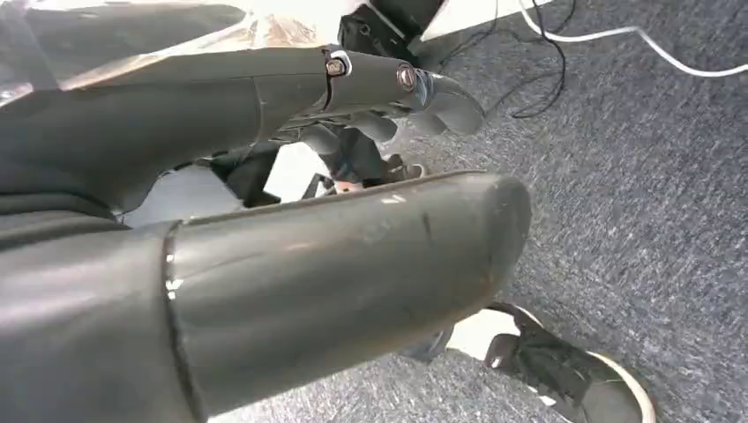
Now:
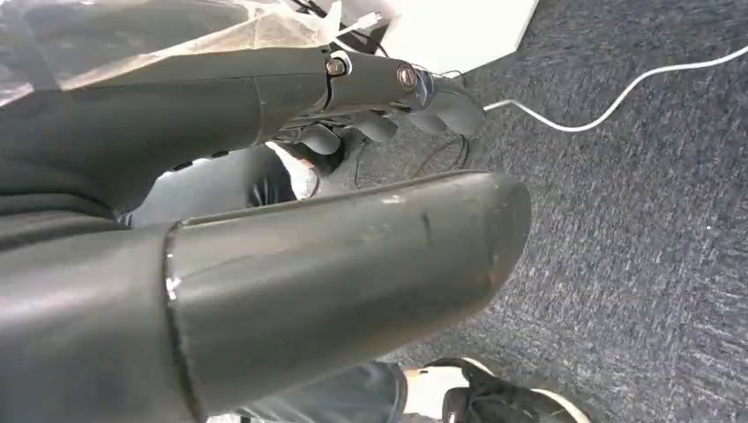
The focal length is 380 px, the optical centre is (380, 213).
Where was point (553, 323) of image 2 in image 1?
[626, 290]
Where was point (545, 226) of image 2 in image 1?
[640, 184]
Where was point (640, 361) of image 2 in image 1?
[727, 349]
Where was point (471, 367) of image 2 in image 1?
[523, 317]
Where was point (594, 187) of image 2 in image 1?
[718, 147]
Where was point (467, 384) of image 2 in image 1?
[518, 333]
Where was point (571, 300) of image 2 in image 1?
[653, 270]
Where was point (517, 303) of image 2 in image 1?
[586, 261]
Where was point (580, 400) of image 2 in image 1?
[641, 374]
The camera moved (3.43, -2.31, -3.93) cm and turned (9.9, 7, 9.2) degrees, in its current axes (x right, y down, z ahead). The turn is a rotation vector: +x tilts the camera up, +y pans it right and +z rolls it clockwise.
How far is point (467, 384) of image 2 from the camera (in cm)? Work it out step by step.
Same point in image 1: (518, 333)
Lens distortion: small
Without the rotation = (518, 333) rotated by (-9.9, -7, -9.2) degrees = (498, 382)
Parallax in x = 498 − 467 = 31 px
Pixels from centre = 498 − 380 = 118 px
Depth = (focal length × move right − pixels from centre × move ahead) ÷ parallax = (380 × 3.43 − 118 × (-3.93)) ÷ 31 = (1303.4 − (-463.74)) ÷ 31 = 1767.14 ÷ 31 = 57.0 cm
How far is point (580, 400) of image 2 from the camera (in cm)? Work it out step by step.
Same point in image 1: (641, 374)
Lens distortion: small
Without the rotation = (641, 374) rotated by (-9.9, -7, -9.2) degrees = (622, 399)
Parallax in x = 622 − 580 = 42 px
Pixels from centre = 622 − 380 = 242 px
Depth = (focal length × move right − pixels from centre × move ahead) ÷ parallax = (380 × 3.43 − 242 × (-3.93)) ÷ 42 = (1303.4 − (-951.06)) ÷ 42 = 2254.46 ÷ 42 = 53.7 cm
